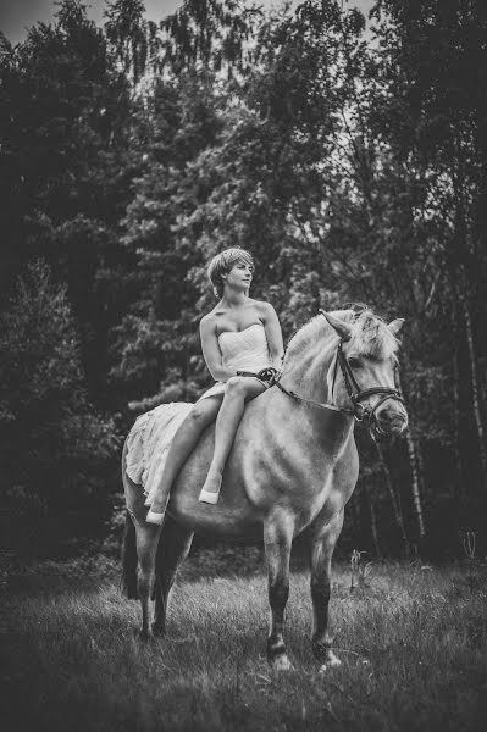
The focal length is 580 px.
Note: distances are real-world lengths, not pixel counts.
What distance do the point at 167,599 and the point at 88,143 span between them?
57.7 feet

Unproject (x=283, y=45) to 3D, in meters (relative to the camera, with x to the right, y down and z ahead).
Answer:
(0.71, -5.64, 10.20)

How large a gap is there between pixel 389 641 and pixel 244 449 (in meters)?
1.76

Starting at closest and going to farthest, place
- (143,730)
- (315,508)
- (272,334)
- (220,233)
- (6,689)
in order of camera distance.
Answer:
(143,730) → (6,689) → (315,508) → (272,334) → (220,233)

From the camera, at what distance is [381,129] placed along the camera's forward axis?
9.78 meters

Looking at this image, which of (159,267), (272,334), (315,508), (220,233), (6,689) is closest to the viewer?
(6,689)

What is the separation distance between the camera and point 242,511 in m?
4.31

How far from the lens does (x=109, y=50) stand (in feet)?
59.3

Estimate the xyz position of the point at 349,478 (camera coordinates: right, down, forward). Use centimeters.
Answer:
(77, 82, 420)

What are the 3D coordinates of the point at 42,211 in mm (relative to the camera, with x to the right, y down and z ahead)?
(-6558, -5028, 18859)

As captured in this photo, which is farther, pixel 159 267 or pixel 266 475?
pixel 159 267

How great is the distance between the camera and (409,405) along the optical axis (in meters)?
10.2

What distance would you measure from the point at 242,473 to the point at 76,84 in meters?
18.8

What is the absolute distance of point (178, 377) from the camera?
53.2ft

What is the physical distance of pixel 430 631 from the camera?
14.3ft

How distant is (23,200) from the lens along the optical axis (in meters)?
18.8

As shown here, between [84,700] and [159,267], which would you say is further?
[159,267]

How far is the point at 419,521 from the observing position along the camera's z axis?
10414mm

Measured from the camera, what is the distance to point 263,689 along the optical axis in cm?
329

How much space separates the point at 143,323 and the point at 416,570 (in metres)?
11.1

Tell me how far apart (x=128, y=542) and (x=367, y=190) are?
7.32m

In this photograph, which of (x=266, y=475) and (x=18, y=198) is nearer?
(x=266, y=475)

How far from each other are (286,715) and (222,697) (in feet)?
1.60
